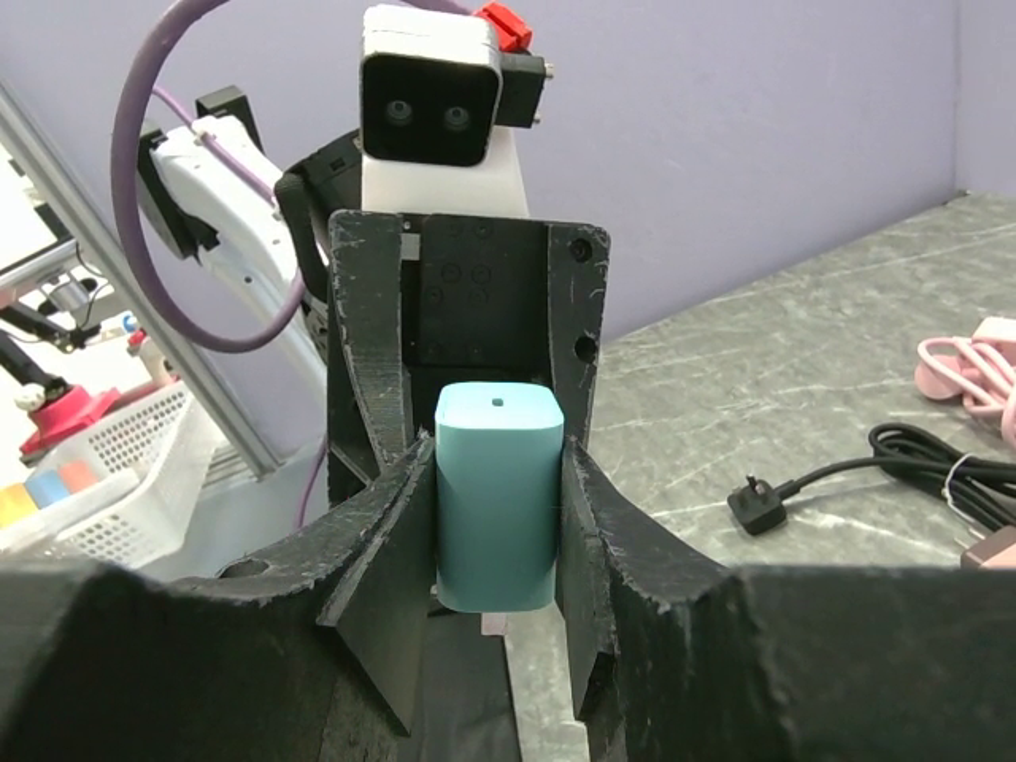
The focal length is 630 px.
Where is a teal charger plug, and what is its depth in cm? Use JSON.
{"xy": [499, 432], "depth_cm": 12.5}
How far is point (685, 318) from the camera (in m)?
0.789
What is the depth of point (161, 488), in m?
0.726
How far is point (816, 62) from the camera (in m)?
0.742
